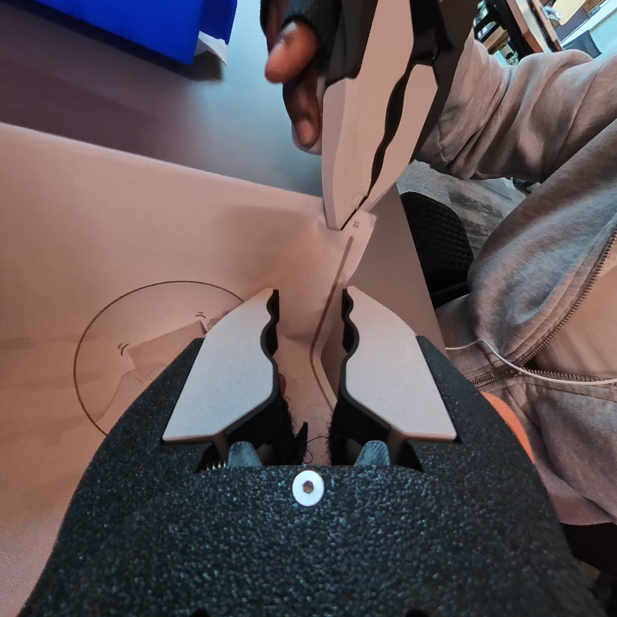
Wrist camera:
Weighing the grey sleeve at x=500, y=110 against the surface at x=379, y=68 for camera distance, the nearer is the surface at x=379, y=68.
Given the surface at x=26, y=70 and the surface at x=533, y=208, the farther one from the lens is the surface at x=533, y=208.
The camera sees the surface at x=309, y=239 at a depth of 15.0 cm.
